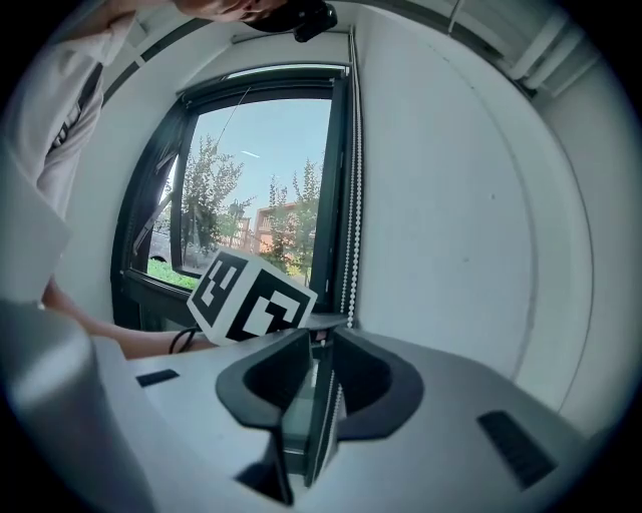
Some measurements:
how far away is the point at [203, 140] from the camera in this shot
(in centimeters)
47.0 cm
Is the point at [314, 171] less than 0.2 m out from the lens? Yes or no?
no
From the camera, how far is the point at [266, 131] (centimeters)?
46.9 cm
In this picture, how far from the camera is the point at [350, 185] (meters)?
0.263 m
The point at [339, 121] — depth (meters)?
0.319 m
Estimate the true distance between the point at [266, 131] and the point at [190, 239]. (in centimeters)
54.4 cm
